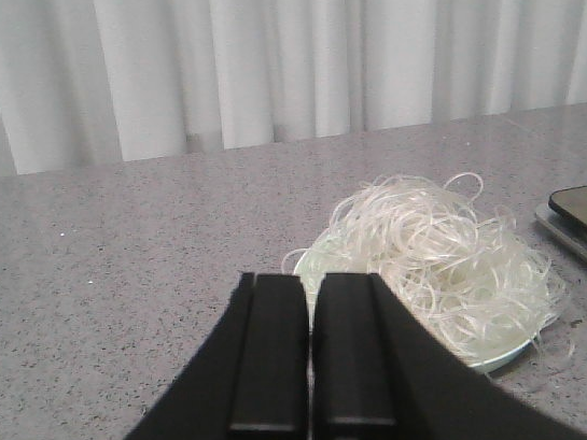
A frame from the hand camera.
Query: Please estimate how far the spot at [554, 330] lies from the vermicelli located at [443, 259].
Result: 10.1 centimeters
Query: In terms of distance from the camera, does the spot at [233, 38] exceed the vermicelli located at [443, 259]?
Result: yes
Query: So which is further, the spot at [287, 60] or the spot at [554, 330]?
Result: the spot at [287, 60]
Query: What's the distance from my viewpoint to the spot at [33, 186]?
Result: 65.4 centimeters
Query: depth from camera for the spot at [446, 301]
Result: 33.5 centimeters
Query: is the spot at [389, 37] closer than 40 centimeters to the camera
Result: no
